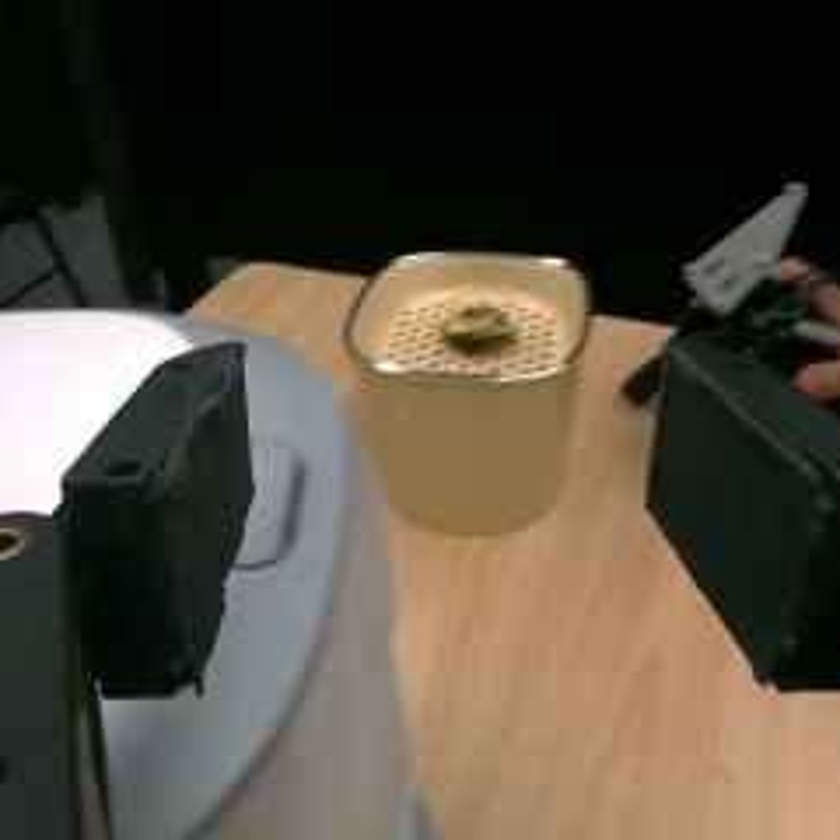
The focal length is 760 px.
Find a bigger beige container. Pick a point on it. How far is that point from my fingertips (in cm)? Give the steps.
Where the fingertips would meet: at (436, 387), depth ≈ 10.8 cm
Bigger beige container: at (467, 411), depth ≈ 41.9 cm
Forward = object depth - fingertip depth = 41.9 - 10.8 = 31.1 cm
Right of the fingertips ≈ 3.1 cm
Down from the fingertips ≈ -0.1 cm
Total distance = √(forward² + right² + down²) = √(31.1² + 3.1² + (-0.1)²) = 31.3 cm
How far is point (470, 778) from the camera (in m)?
0.368
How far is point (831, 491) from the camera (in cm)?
7.4
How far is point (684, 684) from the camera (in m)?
0.399
